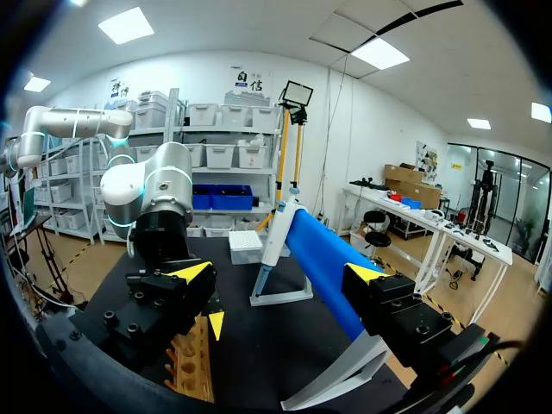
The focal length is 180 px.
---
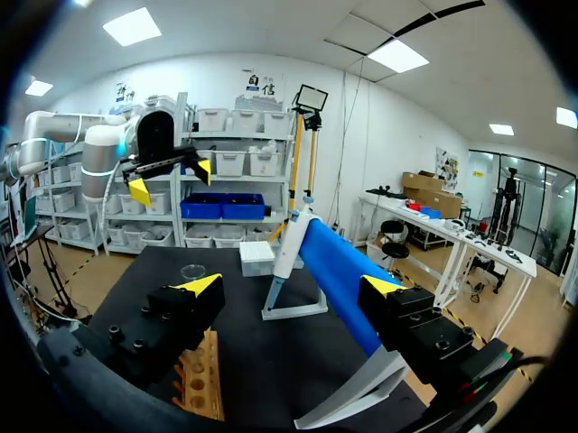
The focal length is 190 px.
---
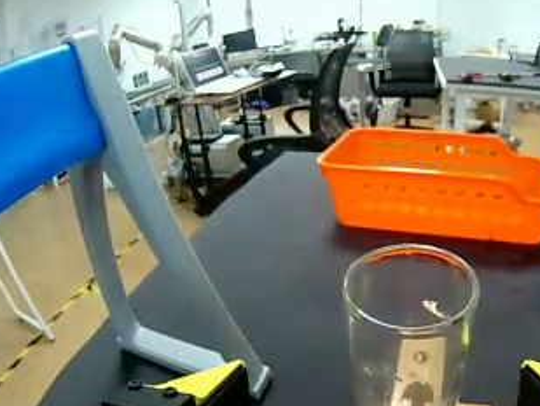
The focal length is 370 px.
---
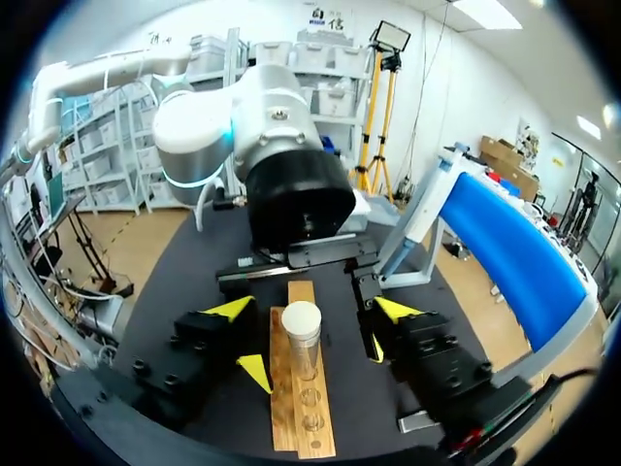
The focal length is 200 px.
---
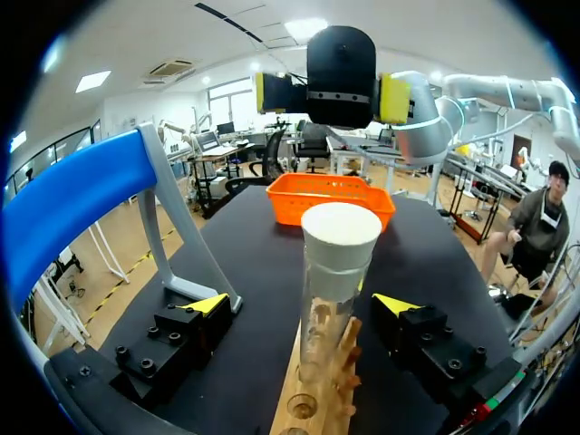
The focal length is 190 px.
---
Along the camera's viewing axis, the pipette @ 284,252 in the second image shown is 0.31 m out.
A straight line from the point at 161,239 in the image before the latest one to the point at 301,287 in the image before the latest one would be 1.88 m long.
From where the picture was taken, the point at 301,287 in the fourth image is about 0.28 m away.
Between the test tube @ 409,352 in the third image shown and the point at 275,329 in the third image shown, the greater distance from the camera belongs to the point at 275,329 in the third image shown.
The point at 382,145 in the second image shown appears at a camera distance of 2.70 m.
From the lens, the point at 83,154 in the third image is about 0.19 m away.
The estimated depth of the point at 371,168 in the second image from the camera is 2.73 m.
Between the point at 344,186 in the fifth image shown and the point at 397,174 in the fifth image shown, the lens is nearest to the point at 344,186 in the fifth image shown.
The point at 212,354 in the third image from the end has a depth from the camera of 0.30 m.
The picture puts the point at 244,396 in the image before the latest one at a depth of 0.20 m.
